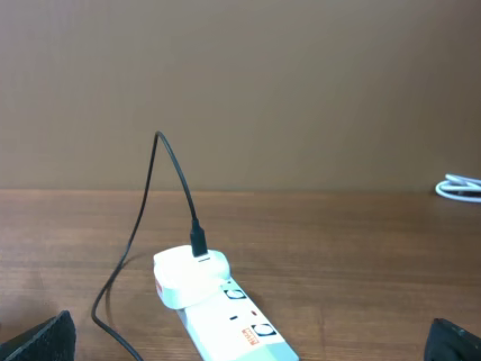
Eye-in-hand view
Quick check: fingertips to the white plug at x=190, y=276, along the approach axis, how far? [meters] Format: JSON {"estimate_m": 0.202}
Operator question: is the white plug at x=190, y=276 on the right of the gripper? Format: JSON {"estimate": false}
